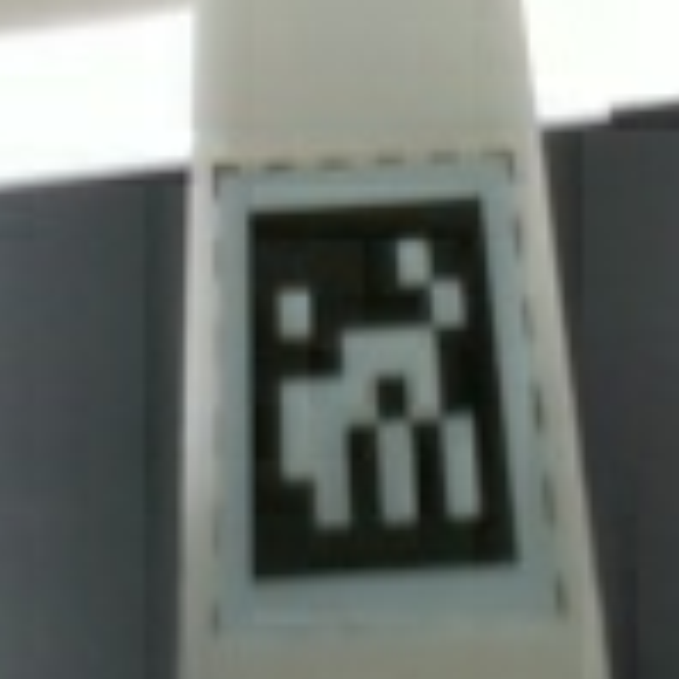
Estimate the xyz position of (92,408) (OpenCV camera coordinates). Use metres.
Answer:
(-0.065, 0.010, 0.283)

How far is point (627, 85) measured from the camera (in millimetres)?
192

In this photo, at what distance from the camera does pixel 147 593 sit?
321 millimetres

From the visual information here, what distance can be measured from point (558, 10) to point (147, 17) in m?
0.071

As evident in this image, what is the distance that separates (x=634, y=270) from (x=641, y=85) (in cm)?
7.0

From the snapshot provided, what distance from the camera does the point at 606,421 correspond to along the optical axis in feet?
0.933

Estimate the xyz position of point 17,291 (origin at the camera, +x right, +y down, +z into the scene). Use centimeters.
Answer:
(-7.9, -0.7, 26.3)

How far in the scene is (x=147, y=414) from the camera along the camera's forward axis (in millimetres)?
283

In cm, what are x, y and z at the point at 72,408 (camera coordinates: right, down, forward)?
(-7.0, 1.0, 28.3)

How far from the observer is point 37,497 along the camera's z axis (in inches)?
11.81

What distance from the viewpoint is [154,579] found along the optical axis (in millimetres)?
317

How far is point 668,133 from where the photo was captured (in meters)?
0.239

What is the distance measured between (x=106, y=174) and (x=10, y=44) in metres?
0.058

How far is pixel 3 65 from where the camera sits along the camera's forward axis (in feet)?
0.625

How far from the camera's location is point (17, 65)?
0.625 feet
